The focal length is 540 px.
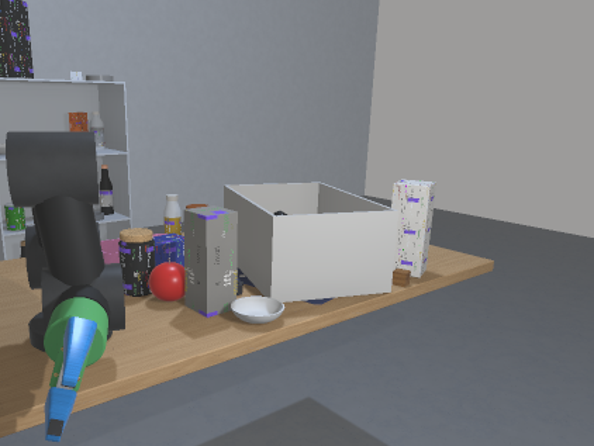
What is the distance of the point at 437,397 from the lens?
2.180 meters

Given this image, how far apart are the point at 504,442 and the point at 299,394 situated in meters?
0.755

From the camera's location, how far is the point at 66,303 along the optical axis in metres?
0.645

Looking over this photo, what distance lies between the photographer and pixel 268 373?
228.8 centimetres

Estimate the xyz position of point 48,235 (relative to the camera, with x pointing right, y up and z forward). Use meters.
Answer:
(-0.325, -0.016, 0.676)

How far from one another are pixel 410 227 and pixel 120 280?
69.3 cm

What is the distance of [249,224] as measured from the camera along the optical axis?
3.700ft

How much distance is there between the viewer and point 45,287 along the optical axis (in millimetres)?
679

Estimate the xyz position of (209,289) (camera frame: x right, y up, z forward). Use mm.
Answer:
(-155, -117, 932)

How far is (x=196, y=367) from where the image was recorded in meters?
0.802

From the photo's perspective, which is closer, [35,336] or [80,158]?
[80,158]

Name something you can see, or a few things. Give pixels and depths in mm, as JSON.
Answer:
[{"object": "jar", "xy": [137, 260], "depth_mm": 1004}, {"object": "bowl", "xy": [256, 308], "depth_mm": 977}, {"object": "box", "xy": [413, 224], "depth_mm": 1199}]

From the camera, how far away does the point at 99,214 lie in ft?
7.900

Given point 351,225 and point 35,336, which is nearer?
point 35,336

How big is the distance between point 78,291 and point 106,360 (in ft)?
0.483

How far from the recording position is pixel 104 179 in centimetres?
244.0

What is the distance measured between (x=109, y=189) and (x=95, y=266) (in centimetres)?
185.8
